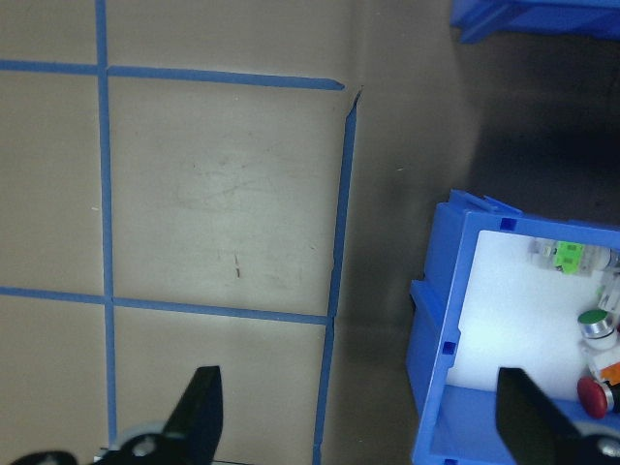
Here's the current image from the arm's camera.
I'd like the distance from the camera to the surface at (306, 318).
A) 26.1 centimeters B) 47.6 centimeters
B) 47.6 centimeters
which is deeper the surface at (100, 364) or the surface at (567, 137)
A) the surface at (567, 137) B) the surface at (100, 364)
B) the surface at (100, 364)
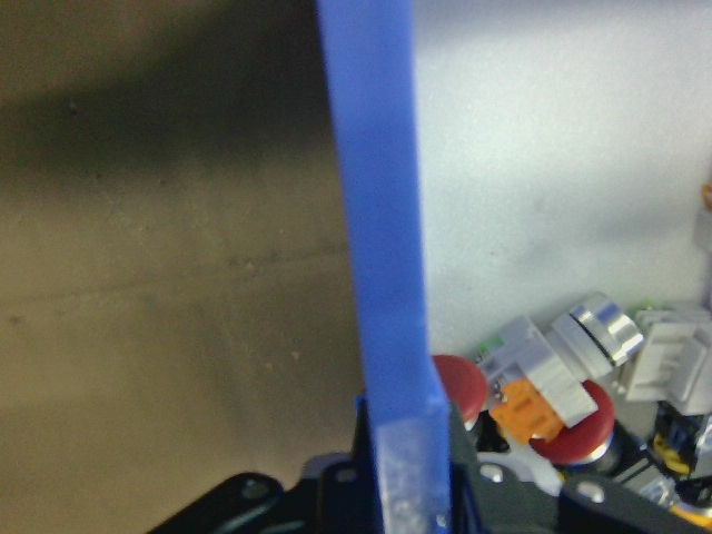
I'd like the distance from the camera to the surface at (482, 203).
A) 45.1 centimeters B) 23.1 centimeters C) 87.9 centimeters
B) 23.1 centimeters
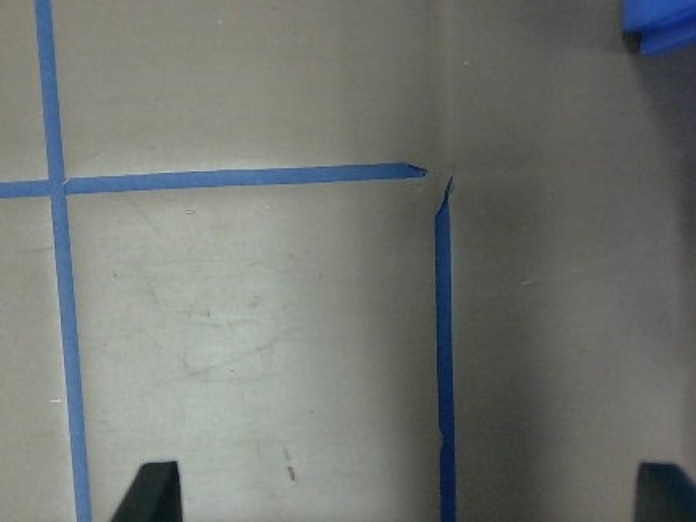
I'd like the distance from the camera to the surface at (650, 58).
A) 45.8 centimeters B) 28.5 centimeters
A) 45.8 centimeters
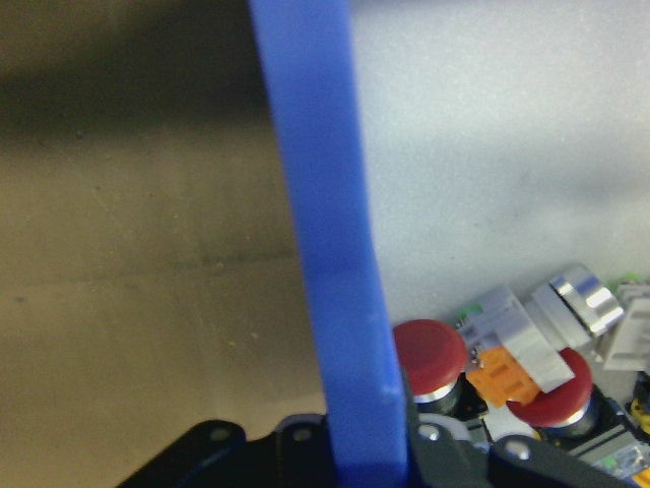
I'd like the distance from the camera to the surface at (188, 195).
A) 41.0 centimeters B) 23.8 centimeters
B) 23.8 centimeters
